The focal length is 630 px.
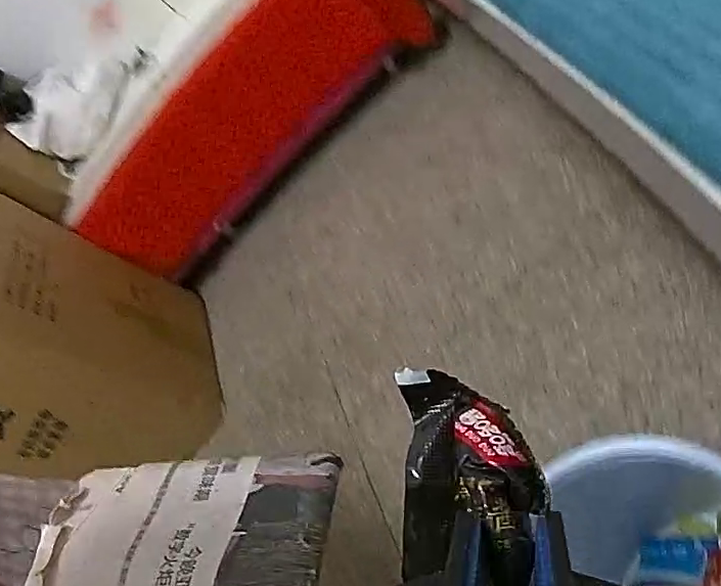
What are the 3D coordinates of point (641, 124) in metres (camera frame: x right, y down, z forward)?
(0.161, -0.105, 0.340)

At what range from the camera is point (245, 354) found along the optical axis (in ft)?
4.011

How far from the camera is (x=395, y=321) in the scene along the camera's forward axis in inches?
38.63

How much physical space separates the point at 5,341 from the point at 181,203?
0.476 metres

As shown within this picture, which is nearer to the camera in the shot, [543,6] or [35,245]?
[543,6]

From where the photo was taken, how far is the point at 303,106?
1.224m

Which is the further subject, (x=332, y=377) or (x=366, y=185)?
(x=366, y=185)

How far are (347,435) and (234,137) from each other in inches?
24.82

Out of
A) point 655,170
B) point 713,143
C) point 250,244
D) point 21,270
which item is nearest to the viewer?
point 713,143

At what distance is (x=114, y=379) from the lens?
1.051 metres

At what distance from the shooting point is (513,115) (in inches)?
39.36

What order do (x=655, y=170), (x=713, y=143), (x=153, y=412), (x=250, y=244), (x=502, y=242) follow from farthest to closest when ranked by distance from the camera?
1. (x=250, y=244)
2. (x=153, y=412)
3. (x=502, y=242)
4. (x=655, y=170)
5. (x=713, y=143)

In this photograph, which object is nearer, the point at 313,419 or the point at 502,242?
the point at 502,242

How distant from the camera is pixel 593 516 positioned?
0.490 metres

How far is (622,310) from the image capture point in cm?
72.6

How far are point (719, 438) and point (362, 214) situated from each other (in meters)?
0.745

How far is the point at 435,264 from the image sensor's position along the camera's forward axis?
975 mm

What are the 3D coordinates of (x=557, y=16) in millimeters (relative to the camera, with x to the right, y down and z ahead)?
(128, -200, 403)

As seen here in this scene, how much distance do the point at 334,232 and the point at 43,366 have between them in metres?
0.583

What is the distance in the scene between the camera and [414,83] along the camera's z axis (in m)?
1.226

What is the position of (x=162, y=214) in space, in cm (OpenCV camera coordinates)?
(-41.9, -16.9, 127.3)

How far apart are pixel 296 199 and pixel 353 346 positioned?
43.1cm

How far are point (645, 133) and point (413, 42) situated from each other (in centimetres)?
94.1
